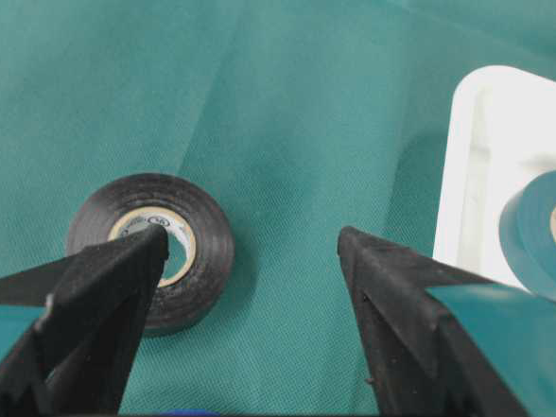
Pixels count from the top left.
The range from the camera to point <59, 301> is 9.3 centimeters.
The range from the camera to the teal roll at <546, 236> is 30.1 centimeters.
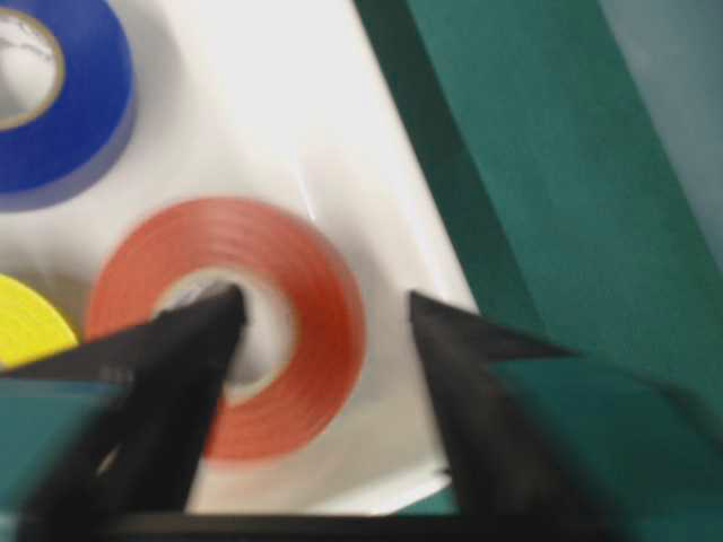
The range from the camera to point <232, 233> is 20.8 centimeters.
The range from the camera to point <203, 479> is 11.8 centimeters.
